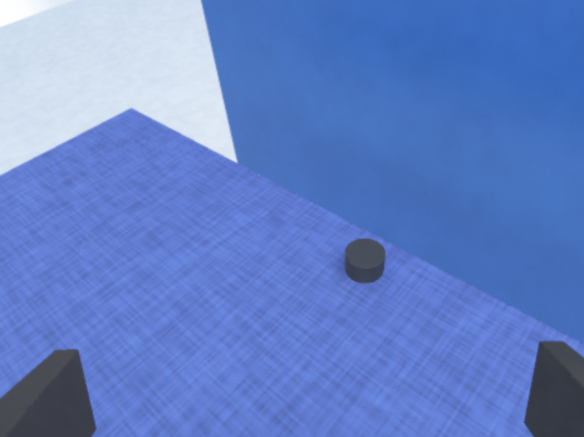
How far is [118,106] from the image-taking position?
243.9 cm

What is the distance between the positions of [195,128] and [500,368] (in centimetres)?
209.5

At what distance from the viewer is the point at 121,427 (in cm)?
26.7

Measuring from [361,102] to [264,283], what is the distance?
0.27m

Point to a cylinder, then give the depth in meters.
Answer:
[364,260], 0.322 meters

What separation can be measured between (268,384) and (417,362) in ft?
0.33

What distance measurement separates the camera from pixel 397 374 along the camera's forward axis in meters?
0.28

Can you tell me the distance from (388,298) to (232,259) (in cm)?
13.4

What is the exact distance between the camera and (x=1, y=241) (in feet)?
1.33

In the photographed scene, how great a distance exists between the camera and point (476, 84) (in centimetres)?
39.7

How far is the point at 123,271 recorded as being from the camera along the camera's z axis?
1.193ft

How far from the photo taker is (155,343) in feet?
1.02

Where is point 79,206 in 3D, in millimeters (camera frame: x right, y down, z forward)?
(-213, -11, 433)

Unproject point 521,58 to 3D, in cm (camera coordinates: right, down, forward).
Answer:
(19.0, -13.2, 35.8)

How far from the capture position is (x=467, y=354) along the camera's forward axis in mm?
281
